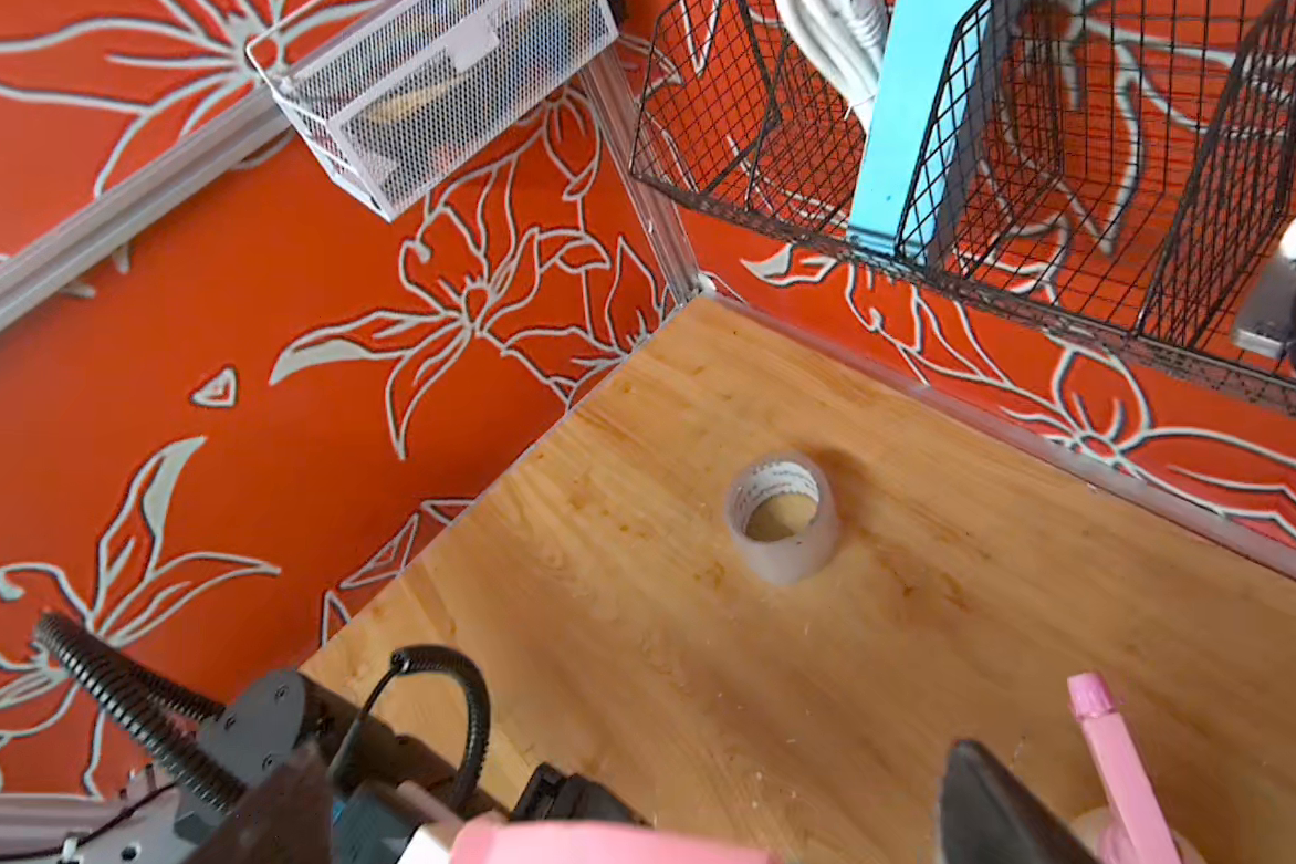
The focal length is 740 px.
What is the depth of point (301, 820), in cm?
8.7
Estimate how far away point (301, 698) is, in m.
0.31
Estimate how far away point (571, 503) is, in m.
0.79
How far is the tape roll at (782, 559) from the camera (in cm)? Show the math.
Physical size ~ 10.2 cm
Edge pixels: (757, 463), (812, 573)
Size in pixels = sqrt((812 - 757)**2 + (573 - 463)**2) = 123 px
Depth = focal length * physical size / size in pixels = 740 * 10.2 / 123 = 61.4 cm
